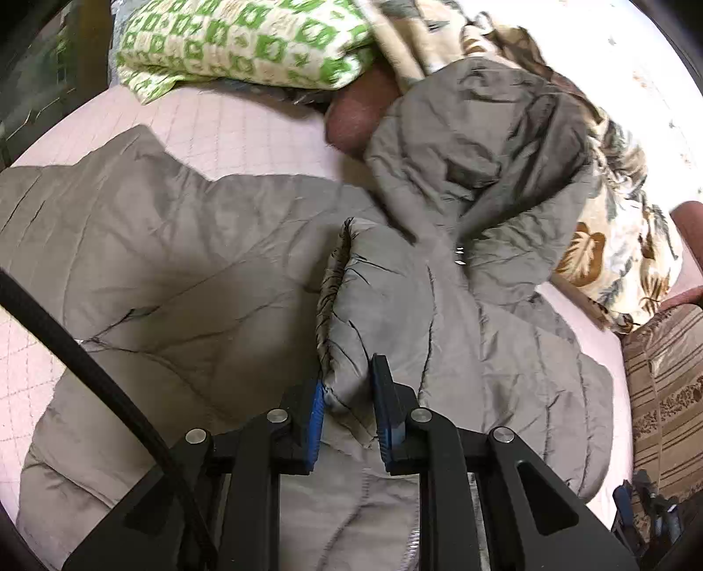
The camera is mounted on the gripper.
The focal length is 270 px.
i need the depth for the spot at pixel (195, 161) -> around 9.6 inches
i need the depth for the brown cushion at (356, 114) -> around 13.2 inches
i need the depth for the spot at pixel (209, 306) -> around 5.9 inches
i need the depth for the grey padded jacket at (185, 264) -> around 6.0 inches
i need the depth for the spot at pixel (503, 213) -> around 11.3 inches
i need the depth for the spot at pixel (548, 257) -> around 10.3 inches
